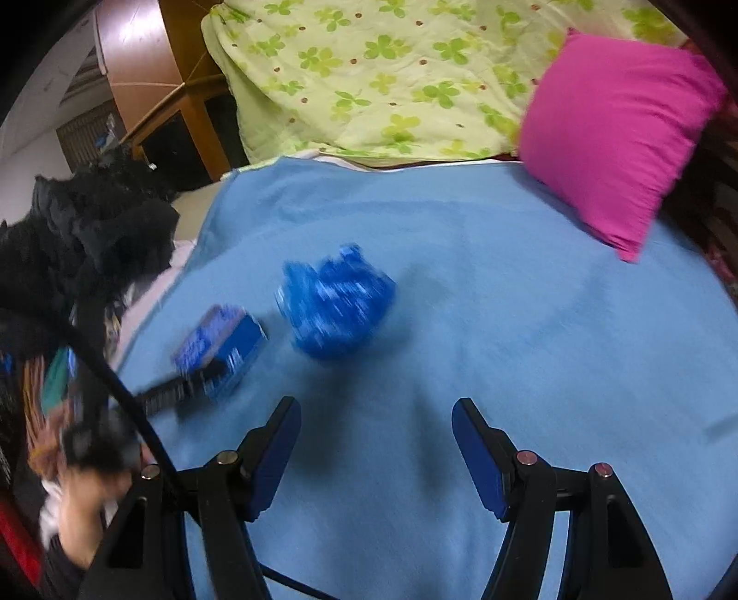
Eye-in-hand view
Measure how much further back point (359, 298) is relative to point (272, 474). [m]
Depth difference is 0.131 m.
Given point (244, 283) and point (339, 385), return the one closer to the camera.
Point (339, 385) is in front.
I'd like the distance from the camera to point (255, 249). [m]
0.439 m.
